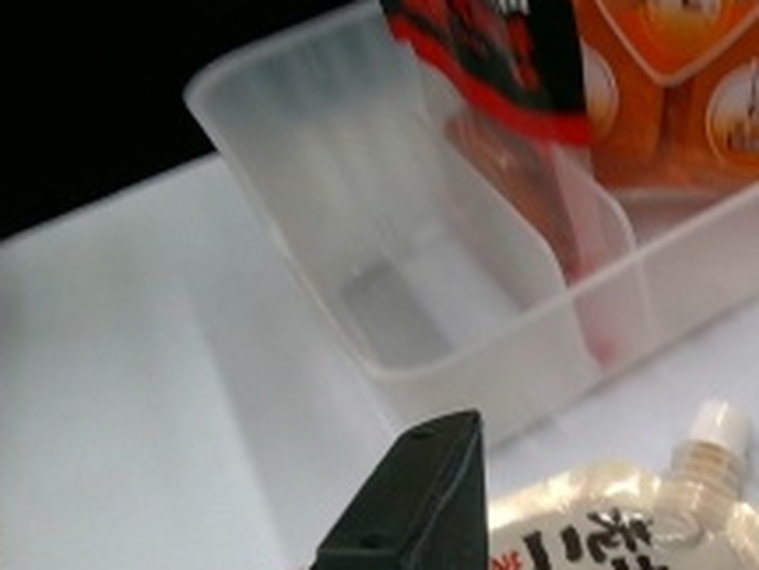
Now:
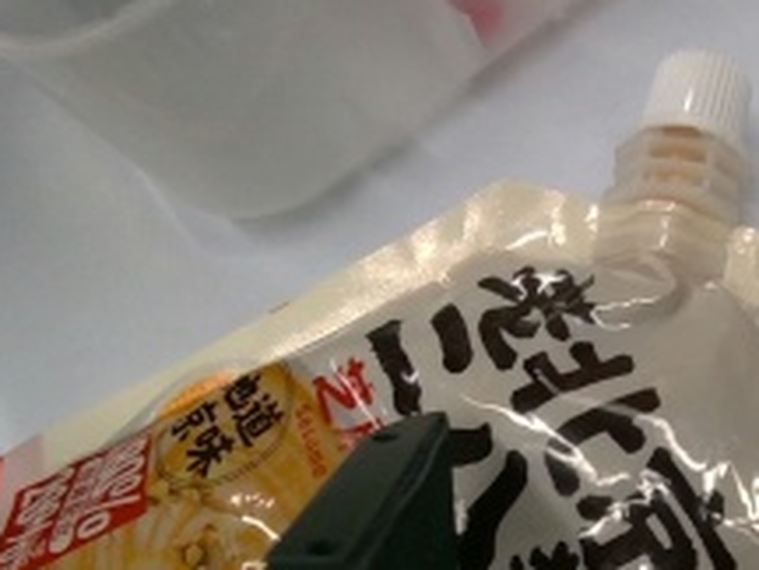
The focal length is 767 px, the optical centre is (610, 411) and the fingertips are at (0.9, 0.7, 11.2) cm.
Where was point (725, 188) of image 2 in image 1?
[731, 480]
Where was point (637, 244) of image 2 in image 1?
[679, 505]
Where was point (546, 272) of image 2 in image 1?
[626, 513]
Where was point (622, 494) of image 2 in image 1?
out of view
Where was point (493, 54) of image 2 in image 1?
[606, 374]
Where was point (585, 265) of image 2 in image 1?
[648, 511]
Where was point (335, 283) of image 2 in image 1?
[502, 501]
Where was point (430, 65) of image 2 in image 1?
[567, 376]
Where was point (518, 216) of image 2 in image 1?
[612, 477]
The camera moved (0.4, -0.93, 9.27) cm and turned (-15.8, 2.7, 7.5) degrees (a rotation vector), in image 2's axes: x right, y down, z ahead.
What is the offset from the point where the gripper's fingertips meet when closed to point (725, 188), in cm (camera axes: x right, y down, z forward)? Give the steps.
Match in image 1: (731, 480)
Lens distortion: small
Without the rotation = (731, 480) rotated by (15.8, -2.7, -7.5) degrees = (690, 253)
Disparity in y = 253 - 188 = 65 px
Pixels from centre = 253 - 411 = -158 px
Depth = (focal length * move down - pixels from centre * move ahead) / disparity = (767 * (-0.93) - (-158) * 9.27) / 65 = (-713.31 - (-1464.66)) / 65 = 751.35 / 65 = 11.6 cm
Right of the camera = (x - centre x) * depth / focal length = (725 - 610) * 11.6 / 767 = 1.7 cm
Down from the camera = (y - centre y) * depth / focal length = (188 - 411) * 11.6 / 767 = -3.4 cm
From the fingertips = (right, down, depth) - fingertips = (1.7, -3.4, 11.6) - (0.9, 0.7, 11.2) = (0.8, -4.1, 0.4) cm
Would the fingertips close on that exact spot? no
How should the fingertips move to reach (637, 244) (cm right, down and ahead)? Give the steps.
Match in image 1: (679, 505)
Lens distortion: small
Without the rotation = (679, 505) rotated by (15.8, -2.7, -7.5) degrees = (641, 285)
Disparity in y = 285 - 244 = 41 px
Pixels from centre = 285 - 411 = -126 px
Depth = (focal length * move down - pixels from centre * move ahead) / disparity = (767 * (-0.93) - (-126) * 9.27) / 41 = (-713.31 - (-1168.02)) / 41 = 454.71 / 41 = 11.1 cm
Right of the camera = (x - centre x) * depth / focal length = (637 - 610) * 11.1 / 767 = 0.4 cm
Down from the camera = (y - centre y) * depth / focal length = (244 - 411) * 11.1 / 767 = -2.4 cm
From the fingertips = (right, down, depth) - fingertips = (0.4, -2.4, 11.1) - (0.9, 0.7, 11.2) = (-0.5, -3.1, -0.1) cm
Would the fingertips close on that exact spot? no
